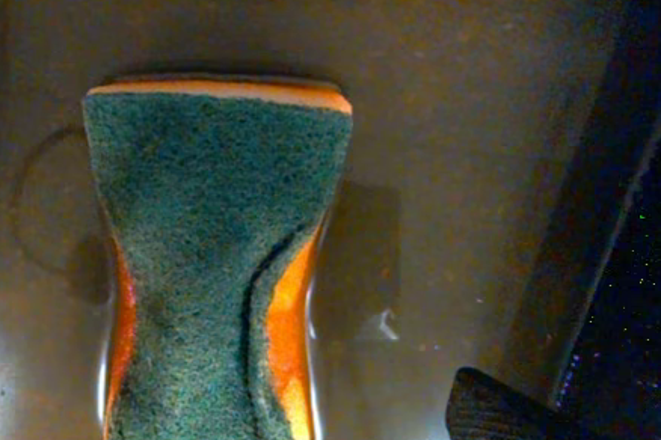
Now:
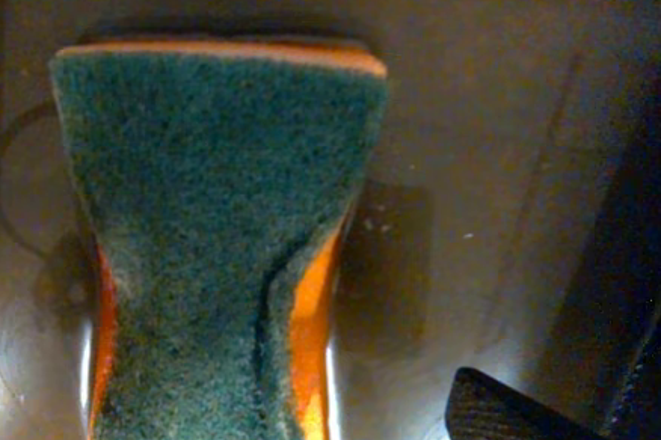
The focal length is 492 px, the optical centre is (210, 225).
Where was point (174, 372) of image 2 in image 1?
[179, 358]
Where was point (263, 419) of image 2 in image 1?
[250, 398]
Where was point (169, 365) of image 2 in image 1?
[175, 351]
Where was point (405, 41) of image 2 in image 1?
[371, 80]
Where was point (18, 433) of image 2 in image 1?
[39, 422]
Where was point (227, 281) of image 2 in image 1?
[223, 279]
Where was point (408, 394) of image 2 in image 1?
[383, 383]
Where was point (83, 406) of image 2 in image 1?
[100, 395]
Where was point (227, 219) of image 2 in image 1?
[222, 227]
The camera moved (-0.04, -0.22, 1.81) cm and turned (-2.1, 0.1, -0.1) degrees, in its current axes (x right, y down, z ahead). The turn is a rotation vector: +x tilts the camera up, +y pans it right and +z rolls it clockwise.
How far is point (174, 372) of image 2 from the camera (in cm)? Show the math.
Match in image 1: (179, 358)
Lens distortion: small
Corrected for the turn = (179, 358) rotated by (2.1, -0.1, 0.1) degrees = (178, 339)
Shift in y = 339 - 372 = -33 px
Pixels from centre = 339 - 225 = 114 px
Depth = (focal length * move down - pixels from centre * move ahead) / shift = (492 * (-0.22) - 114 * 1.81) / (-33) = (-108.24 - 206.34) / (-33) = -314.58 / (-33) = 9.5 cm
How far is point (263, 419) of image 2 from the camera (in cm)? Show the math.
Match in image 1: (250, 398)
Lens distortion: small
Corrected for the turn = (250, 398) rotated by (2.1, -0.1, 0.1) degrees = (248, 378)
Shift in y = 378 - 419 = -41 px
Pixels from centre = 378 - 225 = 153 px
Depth = (focal length * move down - pixels from centre * move ahead) / shift = (492 * (-0.22) - 153 * 1.81) / (-41) = (-108.24 - 276.93) / (-41) = -385.17 / (-41) = 9.4 cm
